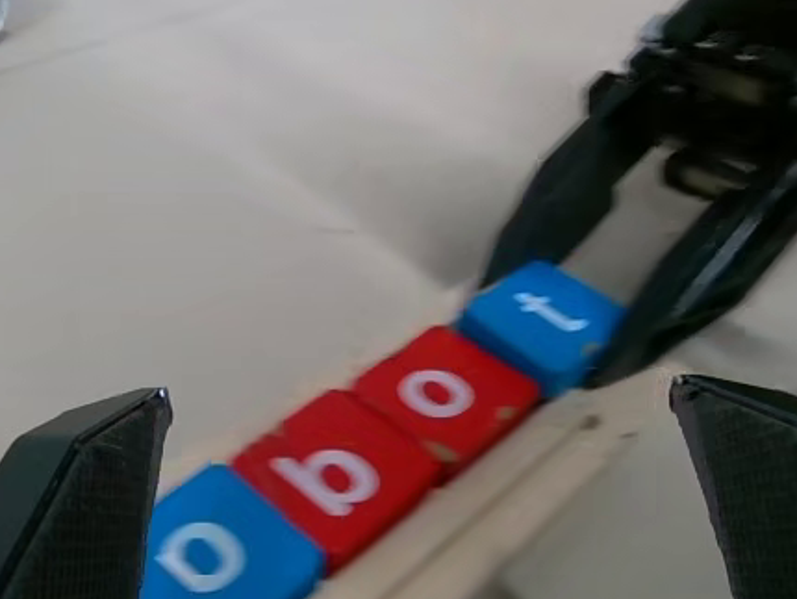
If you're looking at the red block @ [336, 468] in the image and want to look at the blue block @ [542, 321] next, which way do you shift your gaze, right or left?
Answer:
Right
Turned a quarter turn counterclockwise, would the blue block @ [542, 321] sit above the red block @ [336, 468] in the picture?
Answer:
Yes
